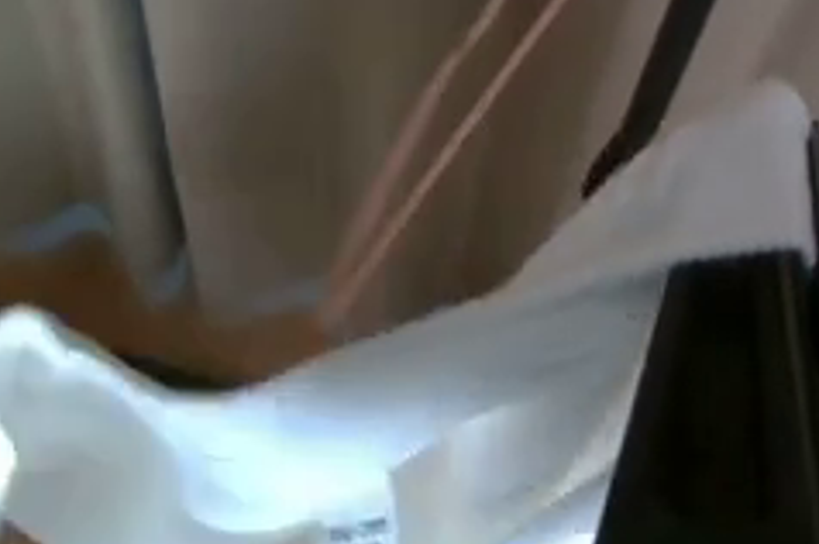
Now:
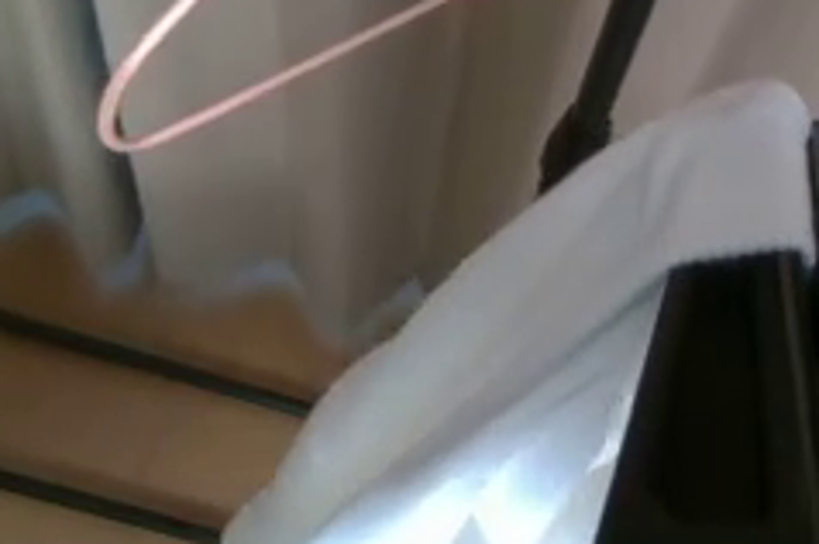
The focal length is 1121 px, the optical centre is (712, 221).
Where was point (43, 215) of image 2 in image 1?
[90, 229]
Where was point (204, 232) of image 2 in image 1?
[246, 249]
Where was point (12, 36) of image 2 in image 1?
[68, 55]
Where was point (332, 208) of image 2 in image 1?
[372, 227]
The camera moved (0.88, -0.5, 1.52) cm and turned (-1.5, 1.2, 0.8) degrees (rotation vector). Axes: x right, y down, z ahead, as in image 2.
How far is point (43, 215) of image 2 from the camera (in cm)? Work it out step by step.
Same point in image 1: (90, 229)
Lens distortion: too large to triangulate
Estimated depth ≈ 131.3 cm
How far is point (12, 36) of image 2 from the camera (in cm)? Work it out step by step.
Same point in image 1: (68, 55)
Lens distortion: too large to triangulate
Estimated depth ≈ 96.6 cm
